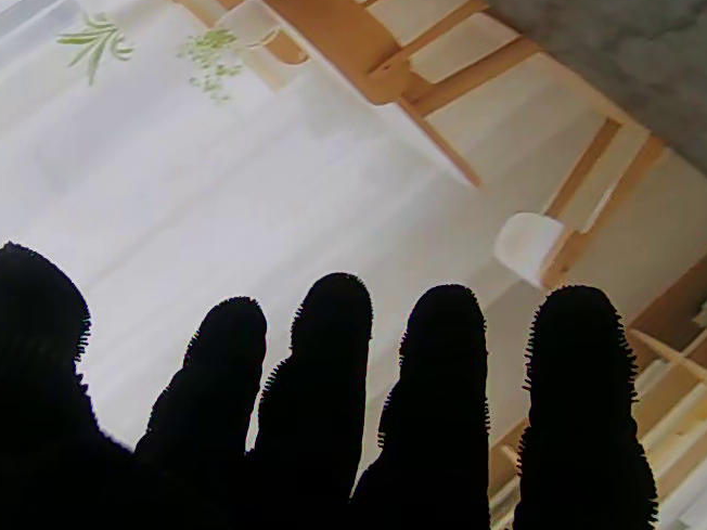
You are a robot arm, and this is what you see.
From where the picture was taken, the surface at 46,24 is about 0.496 meters away.
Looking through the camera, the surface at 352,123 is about 0.446 meters away.
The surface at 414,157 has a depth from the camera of 0.436 meters.
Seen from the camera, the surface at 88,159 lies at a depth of 0.441 meters.
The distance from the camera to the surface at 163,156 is 0.438 meters.
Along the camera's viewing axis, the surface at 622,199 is 0.431 meters out.
